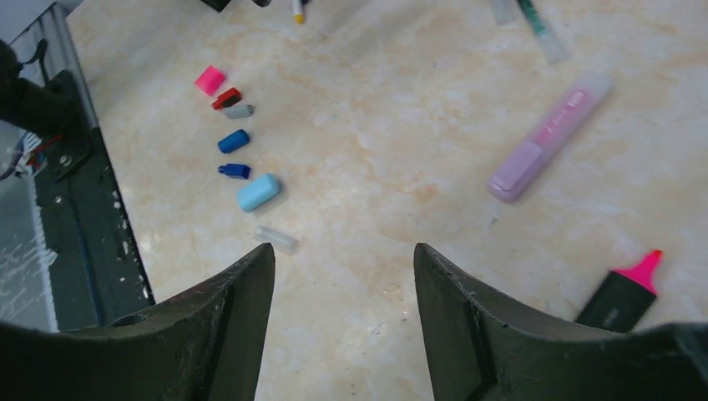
Of the two, the table located at (392, 142) and pixel (541, 280), the farther is the table located at (392, 142).
Of the two, pixel (226, 219) and pixel (581, 50), the farther is pixel (226, 219).
Of the two, pixel (93, 260) and pixel (670, 87), the farther is pixel (93, 260).
Of the two, pixel (519, 291) and pixel (389, 267), the farther is pixel (389, 267).
